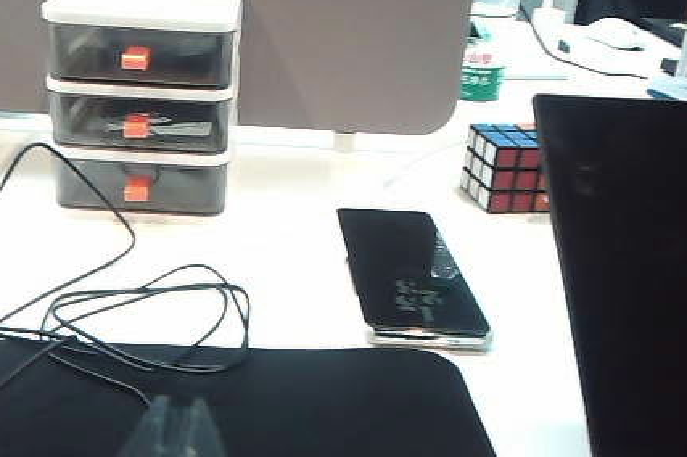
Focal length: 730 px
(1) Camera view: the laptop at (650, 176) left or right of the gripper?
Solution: Right.
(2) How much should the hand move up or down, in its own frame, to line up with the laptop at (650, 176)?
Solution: Down by 110 mm.
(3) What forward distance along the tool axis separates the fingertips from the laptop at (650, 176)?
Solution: 228 mm.
